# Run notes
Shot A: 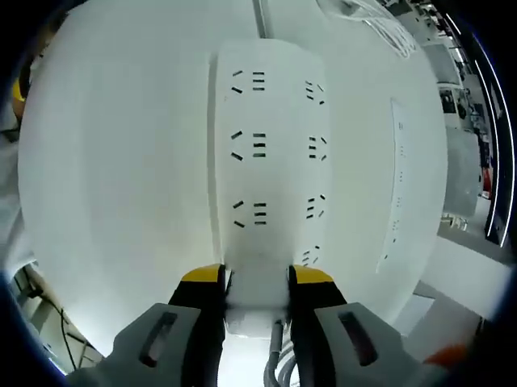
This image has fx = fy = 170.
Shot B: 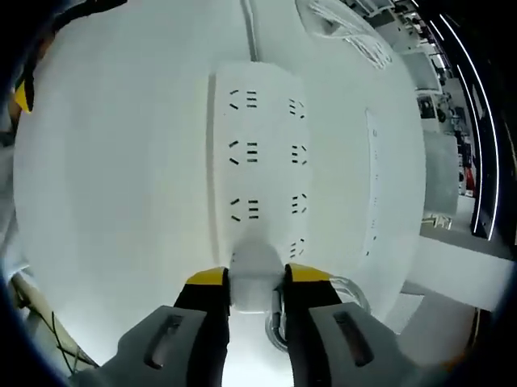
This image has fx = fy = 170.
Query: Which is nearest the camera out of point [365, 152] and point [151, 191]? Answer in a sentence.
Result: Point [151, 191] is closer to the camera.
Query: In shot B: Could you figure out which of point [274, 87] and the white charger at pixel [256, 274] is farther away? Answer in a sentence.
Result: I think point [274, 87].
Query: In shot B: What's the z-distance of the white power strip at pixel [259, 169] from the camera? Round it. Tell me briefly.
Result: About 5 inches.
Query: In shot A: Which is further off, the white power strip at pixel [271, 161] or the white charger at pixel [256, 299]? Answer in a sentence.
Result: That would be the white power strip.
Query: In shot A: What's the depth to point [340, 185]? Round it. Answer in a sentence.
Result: It's roughly 6 inches from the lens.
